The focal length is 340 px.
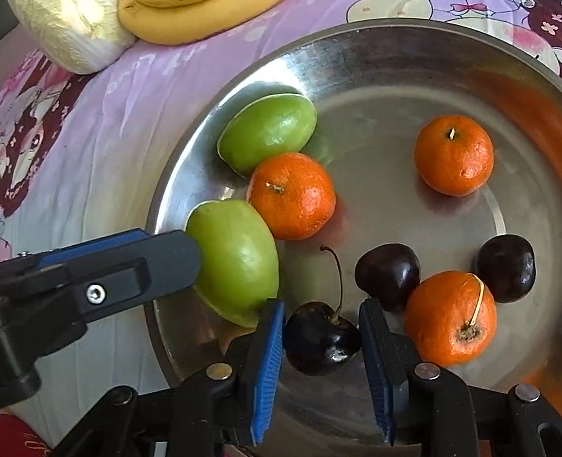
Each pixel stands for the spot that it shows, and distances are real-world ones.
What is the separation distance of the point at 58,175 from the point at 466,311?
13.38 inches

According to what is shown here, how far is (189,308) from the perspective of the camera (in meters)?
0.163

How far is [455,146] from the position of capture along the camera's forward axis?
0.123 metres

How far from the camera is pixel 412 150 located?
161 millimetres

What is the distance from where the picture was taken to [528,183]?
0.430 feet

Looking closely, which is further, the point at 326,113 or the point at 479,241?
the point at 326,113

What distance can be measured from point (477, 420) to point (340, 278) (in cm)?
10.0

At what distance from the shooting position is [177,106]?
23.1cm

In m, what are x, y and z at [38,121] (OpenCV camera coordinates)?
(-0.320, -0.133, 0.334)

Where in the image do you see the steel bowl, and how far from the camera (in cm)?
(556,141), 11.8 cm

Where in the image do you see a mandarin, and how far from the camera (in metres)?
[450, 318], 0.102 metres

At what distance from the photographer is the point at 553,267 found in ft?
0.380

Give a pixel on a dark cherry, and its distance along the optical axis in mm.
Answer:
(322, 340), 107 mm

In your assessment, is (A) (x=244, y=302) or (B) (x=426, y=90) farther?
(B) (x=426, y=90)

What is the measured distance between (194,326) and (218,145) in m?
0.093

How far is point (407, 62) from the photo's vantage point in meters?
0.161

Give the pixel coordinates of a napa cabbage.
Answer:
(61, 0)

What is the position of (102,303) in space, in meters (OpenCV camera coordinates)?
(-0.049, 0.020, 0.080)

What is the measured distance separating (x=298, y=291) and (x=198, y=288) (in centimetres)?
5.1

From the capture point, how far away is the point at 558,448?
0.137 ft

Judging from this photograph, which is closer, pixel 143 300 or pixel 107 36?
pixel 143 300
